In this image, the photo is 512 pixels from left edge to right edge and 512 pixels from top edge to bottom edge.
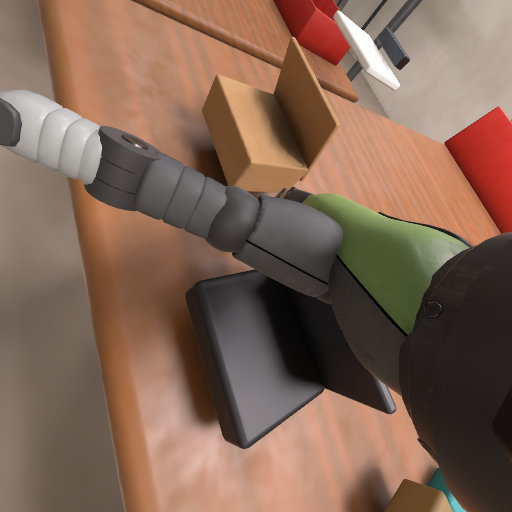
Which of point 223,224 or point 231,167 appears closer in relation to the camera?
point 223,224

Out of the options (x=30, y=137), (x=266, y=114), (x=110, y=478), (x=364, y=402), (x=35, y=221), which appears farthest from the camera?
(x=35, y=221)

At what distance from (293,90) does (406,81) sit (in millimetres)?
4823

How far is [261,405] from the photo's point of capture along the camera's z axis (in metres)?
0.172

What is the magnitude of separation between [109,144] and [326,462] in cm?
31.1

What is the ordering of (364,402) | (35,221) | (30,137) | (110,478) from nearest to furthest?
1. (30,137)
2. (364,402)
3. (110,478)
4. (35,221)

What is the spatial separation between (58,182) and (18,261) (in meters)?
0.354

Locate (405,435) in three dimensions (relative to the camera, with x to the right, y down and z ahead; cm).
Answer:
(19.1, 23.0, 30.7)

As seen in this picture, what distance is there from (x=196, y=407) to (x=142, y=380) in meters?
0.049

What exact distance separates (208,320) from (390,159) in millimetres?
743

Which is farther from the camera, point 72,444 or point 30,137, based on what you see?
point 72,444

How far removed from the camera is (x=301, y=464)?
0.734 ft

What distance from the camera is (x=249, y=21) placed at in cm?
108.8

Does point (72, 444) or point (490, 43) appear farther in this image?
point (490, 43)

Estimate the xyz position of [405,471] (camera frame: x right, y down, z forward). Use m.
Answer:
(0.177, 0.256, 0.284)

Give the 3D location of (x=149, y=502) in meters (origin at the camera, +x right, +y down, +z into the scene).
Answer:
(-0.072, 0.167, 0.162)

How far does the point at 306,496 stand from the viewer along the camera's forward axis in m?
0.215

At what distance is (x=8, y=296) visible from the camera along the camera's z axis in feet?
2.510

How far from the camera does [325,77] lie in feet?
4.372

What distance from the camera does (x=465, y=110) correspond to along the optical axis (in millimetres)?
3220

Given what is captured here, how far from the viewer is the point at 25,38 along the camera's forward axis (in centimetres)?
113.7

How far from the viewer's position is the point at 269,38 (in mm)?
1133

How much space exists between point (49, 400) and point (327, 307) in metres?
0.959
